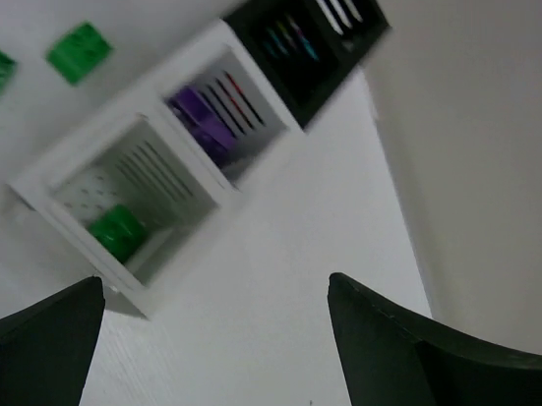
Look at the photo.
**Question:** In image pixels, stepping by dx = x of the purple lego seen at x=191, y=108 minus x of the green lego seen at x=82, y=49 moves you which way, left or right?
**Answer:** Right

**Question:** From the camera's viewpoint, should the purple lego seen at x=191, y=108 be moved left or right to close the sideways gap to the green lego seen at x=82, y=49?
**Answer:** Left

